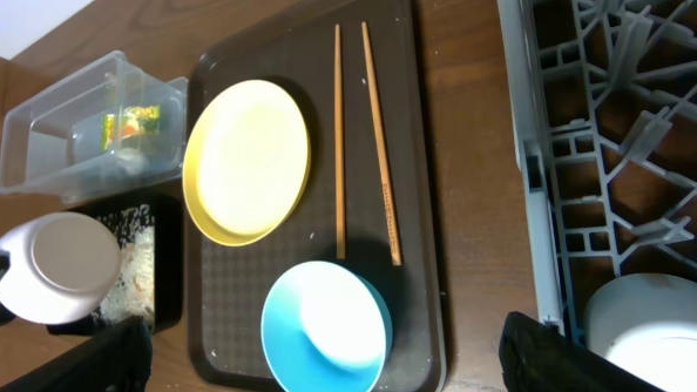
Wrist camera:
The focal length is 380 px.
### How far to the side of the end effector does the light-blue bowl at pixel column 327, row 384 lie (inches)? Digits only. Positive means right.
+0.3

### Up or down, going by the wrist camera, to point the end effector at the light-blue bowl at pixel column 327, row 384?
down

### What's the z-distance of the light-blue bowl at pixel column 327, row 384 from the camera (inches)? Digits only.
13.1

